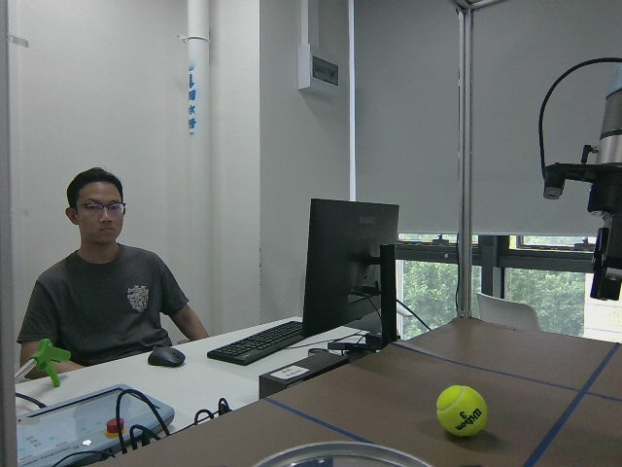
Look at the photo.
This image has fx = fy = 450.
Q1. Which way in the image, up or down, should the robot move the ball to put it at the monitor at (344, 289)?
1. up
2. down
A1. 1. up

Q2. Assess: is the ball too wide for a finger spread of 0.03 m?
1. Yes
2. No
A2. 1. Yes

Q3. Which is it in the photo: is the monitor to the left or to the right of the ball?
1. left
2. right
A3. 1. left

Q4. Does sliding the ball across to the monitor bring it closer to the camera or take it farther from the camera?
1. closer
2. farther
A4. 2. farther

